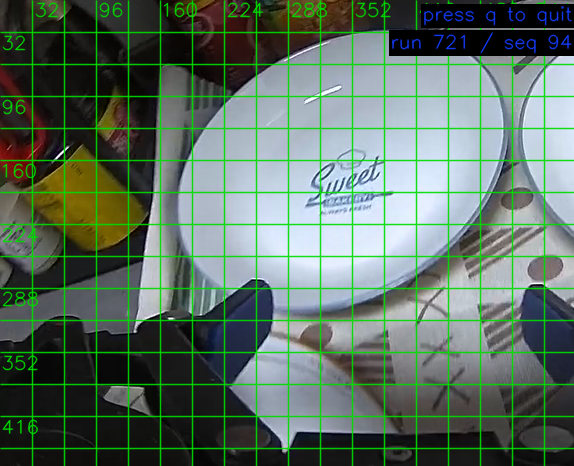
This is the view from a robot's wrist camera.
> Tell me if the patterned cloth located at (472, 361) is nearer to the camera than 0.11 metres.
No.
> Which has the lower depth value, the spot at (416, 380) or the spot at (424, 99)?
I'd say the spot at (416, 380).
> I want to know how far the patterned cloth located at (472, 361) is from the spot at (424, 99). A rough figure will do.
Somewhere around 0.17 metres.
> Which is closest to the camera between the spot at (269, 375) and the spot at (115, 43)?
The spot at (269, 375), it seems.
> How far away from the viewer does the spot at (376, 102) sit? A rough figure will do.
Approximately 0.34 metres.
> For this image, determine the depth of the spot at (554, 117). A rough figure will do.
Close to 0.25 metres.
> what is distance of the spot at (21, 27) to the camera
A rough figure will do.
The spot at (21, 27) sits about 0.24 metres away.
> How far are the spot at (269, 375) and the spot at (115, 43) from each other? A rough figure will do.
About 0.29 metres apart.
